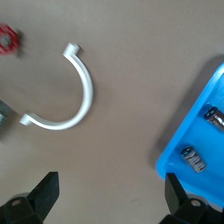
Q1. How far does the TCP still need to travel forward to reach the level of the valve at (3, 38)?
A1. Approximately 16.6 cm.

Q2. What's the lateral misalignment of the valve at (3, 38) relative to the jaws?
A2. 20.0 cm to the left.

Q3. Going by the picture from the wrist, should the gripper shift up or shift down to point at the valve at (3, 38)?
A3. Up.

